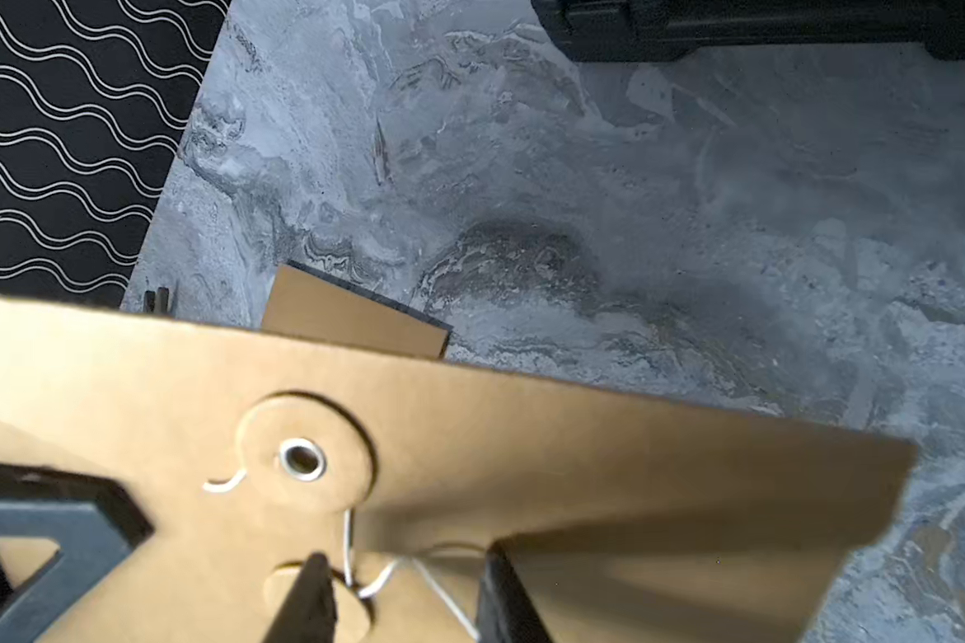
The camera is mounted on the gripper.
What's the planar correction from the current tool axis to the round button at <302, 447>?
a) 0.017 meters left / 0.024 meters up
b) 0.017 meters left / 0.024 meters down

a) 0.017 meters left / 0.024 meters up

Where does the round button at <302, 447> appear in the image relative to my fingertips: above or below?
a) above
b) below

a) above

